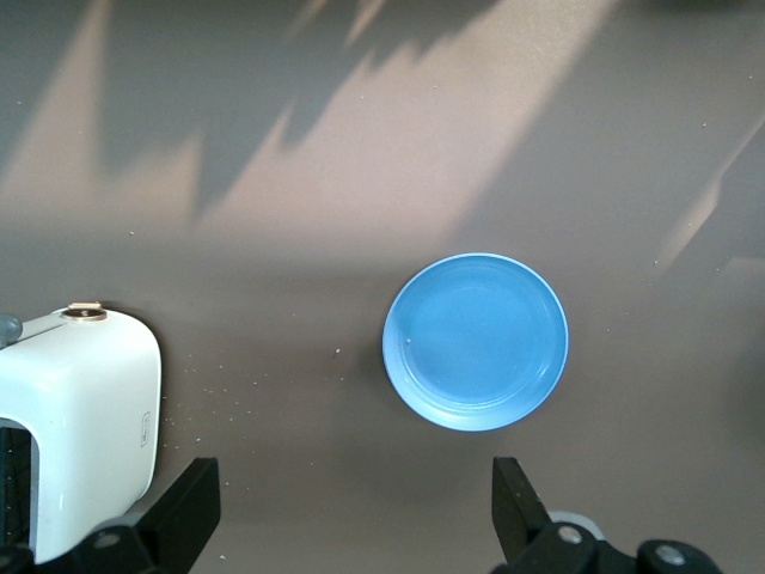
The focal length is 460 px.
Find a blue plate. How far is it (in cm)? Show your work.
Location: (476, 329)
Edges: (383, 342), (567, 342)
Apparent size = 567 - 383 = 184 px
Real size: about 19.8 cm
Distance = focal length * real size / apparent size = 460 * 19.8 / 184 = 49.5 cm
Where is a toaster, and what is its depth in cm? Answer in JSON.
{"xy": [80, 373], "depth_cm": 38.8}
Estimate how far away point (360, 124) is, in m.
0.481
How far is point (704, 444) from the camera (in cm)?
54.5
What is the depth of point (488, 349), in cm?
51.8
